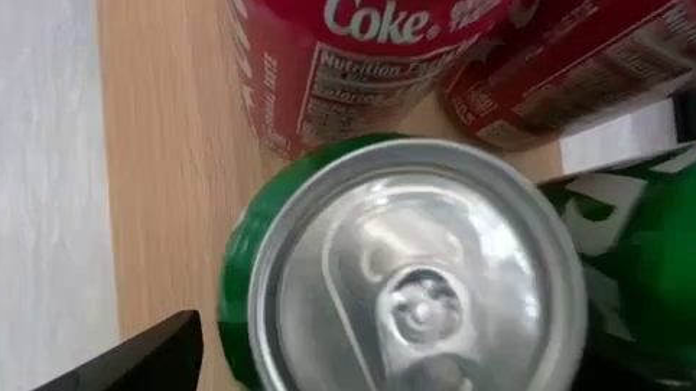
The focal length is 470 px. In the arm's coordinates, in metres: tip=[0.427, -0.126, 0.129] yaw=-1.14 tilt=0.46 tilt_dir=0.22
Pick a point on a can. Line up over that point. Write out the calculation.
Can: pixel (402, 299)
Spot straight below the gripper: (361, 339)
Gap right in the image ≈ -0.001 m
Gap up in the image ≈ 0.009 m
Image right, in the arm's axes = (cos(yaw), sin(yaw)) = (cos(-1.14), sin(-1.14)) = (0.418, -0.909)
Image up, in the arm's axes = (-sin(yaw), cos(yaw)) = (0.909, 0.418)
Move = gap right × image right + gap up × image up = -0.001 × (0.418, -0.909) + 0.009 × (0.909, 0.418) = (0.008, 0.005) m
Goal = tip + move = (0.427, -0.126) + (0.008, 0.005) = (0.435, -0.121) m
Length of the move = √(0.008² + 0.005²) = 0.009 m
Lined up already (within 0.02 m)? 0.009 < 0.02, so yes
